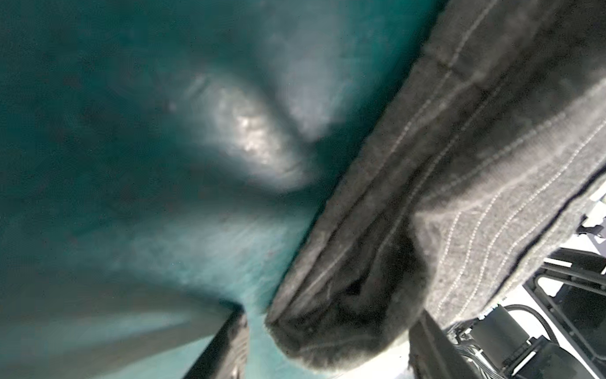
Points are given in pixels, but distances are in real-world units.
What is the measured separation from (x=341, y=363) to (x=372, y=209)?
0.045 metres

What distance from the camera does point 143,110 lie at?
0.045 m

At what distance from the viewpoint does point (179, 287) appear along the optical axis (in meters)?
0.076

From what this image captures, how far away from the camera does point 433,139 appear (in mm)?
66

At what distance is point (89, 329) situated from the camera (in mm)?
70

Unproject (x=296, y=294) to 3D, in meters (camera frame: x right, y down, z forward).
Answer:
(-0.001, 0.031, 0.100)

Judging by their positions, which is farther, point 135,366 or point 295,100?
point 135,366

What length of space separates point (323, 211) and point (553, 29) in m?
0.063

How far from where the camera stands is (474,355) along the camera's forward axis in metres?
0.434

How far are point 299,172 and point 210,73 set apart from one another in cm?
3.0

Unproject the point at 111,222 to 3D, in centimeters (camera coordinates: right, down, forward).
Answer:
(-3.3, 0.5, 5.5)

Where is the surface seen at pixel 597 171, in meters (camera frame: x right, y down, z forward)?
(0.106, -0.006, 0.097)

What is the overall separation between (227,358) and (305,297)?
0.089ft

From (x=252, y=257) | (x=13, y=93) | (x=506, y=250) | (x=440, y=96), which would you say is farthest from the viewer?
(x=506, y=250)

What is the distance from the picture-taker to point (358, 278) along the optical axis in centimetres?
9.1

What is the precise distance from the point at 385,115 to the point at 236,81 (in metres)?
0.037

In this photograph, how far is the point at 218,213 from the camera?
6.6 centimetres

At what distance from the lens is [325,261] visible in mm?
92

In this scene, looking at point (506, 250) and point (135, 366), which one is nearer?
point (135, 366)

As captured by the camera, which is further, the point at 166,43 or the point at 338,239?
the point at 338,239

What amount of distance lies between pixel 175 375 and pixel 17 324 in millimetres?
56

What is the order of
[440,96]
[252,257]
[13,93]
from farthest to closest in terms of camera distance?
[252,257] > [440,96] > [13,93]

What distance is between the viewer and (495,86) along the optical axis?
58 mm
